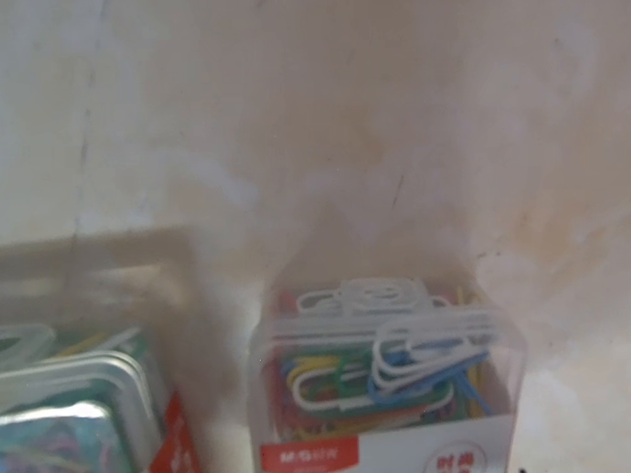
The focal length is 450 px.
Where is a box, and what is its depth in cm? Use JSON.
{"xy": [386, 362], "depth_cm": 8.1}
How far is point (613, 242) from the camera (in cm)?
10.6
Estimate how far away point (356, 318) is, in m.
0.087
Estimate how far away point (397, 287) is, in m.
0.098
